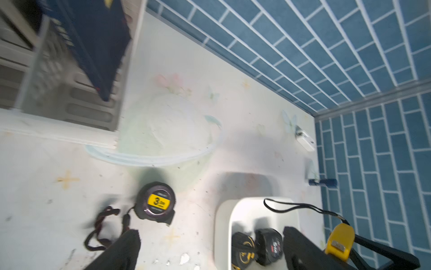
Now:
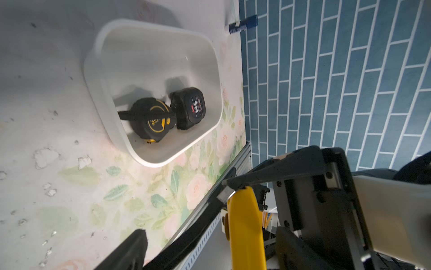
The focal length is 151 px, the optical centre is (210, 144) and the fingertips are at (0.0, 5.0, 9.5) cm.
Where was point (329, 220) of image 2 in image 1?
out of view
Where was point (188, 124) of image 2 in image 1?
[266, 261]
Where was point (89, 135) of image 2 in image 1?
[205, 250]
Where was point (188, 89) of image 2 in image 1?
[271, 232]
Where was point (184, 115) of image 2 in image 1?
[264, 253]
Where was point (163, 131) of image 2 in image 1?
[247, 262]
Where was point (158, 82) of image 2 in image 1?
[248, 220]
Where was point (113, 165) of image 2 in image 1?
out of view
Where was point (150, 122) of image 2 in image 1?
[241, 254]
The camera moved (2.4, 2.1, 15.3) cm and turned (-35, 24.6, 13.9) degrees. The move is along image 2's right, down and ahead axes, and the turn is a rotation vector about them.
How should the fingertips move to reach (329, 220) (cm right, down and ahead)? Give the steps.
Same point in image 1: out of view, so can't triangulate
Depth by eye ≈ 11.6 cm
Right of the camera ≈ 9.2 cm
Down from the camera ≈ 5.4 cm
Offset = (right, down, depth) - fingertips = (9.2, 5.4, 11.6) - (0.0, 5.0, 9.5) = (9.2, 0.4, 2.1) cm
Between the fingers? no
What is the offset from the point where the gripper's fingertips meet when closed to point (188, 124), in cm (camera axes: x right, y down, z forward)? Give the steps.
Same point in image 1: (266, 261)
Lens distortion: small, but non-square pixels can throw off triangulation
Depth by eye ≈ 29.7 cm
Right of the camera ≈ -4.3 cm
Down from the camera ≈ -3.7 cm
Offset = (right, down, depth) - fingertips = (-4.3, -3.7, 29.7) - (0.0, 5.0, 9.5) = (-4.3, -8.7, 20.2) cm
Between the fingers? no
